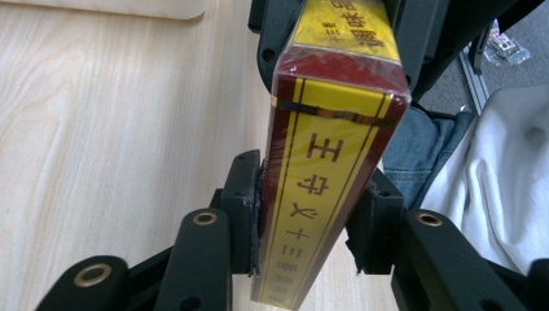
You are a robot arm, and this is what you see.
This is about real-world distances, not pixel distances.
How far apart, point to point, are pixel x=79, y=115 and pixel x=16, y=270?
3.8 inches
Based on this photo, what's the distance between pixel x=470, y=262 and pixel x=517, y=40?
67.3 inches
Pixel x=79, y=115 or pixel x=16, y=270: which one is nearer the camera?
pixel x=16, y=270
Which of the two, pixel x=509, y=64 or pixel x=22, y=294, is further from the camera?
pixel x=509, y=64
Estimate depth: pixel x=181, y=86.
8.3 inches
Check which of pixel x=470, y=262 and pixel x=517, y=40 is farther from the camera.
pixel x=517, y=40
